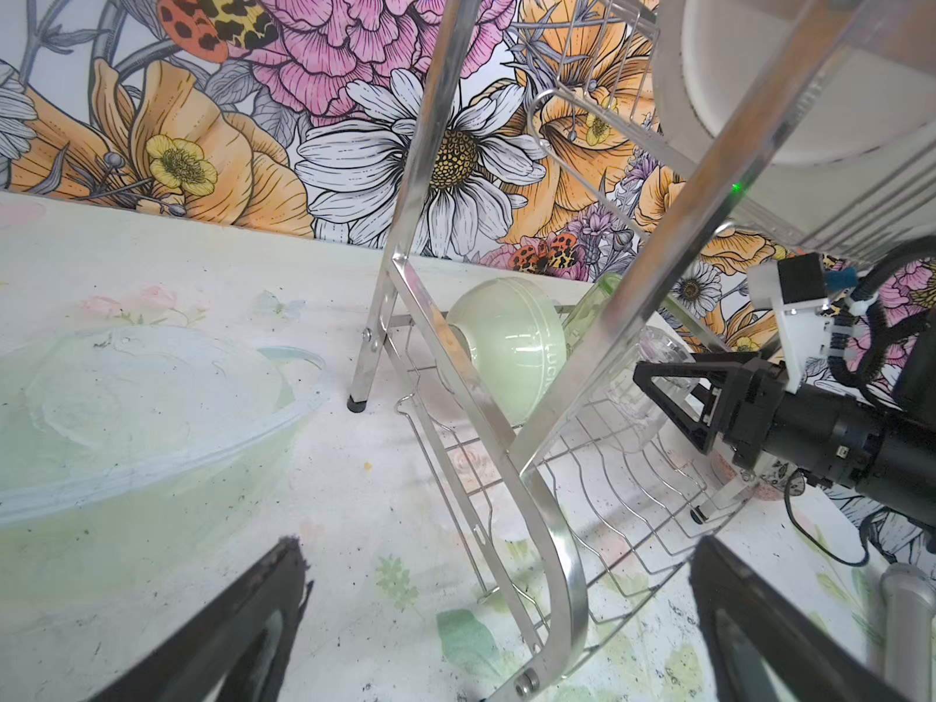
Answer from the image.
Prompt: A person stands in front of the camera, facing it. Which of their hands, right or left, is nearer to the dish rack near (613, 525)?
Response: Left

Prompt: To set a sponge in the opposite half of the image from the part of the dish rack near (613, 525), should the robot put it in the left or right half?
Response: Left

